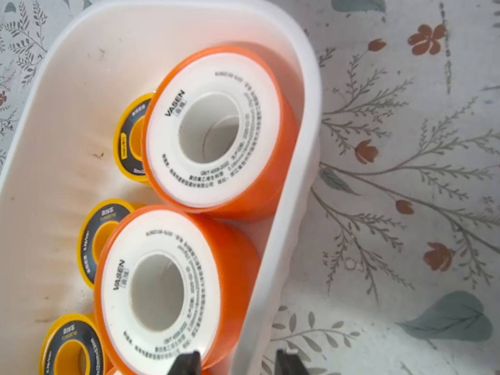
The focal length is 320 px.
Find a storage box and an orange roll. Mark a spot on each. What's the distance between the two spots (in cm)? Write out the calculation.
Storage box: at (15, 230), depth: about 18.3 cm
Orange roll: at (162, 145), depth: about 15.3 cm
Difference across the image: about 10.1 cm
Depth difference = 18.3 - 15.3 = 3.0 cm
Straight-line distance = sqrt(difference across the image^2 + depth difference^2) = sqrt(10.1^2 + 3.0^2) = 10.5 cm
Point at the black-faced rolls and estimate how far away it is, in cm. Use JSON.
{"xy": [51, 358], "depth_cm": 20.0}
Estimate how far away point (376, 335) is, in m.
0.148
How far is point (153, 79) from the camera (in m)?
0.208
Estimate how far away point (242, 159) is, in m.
0.134
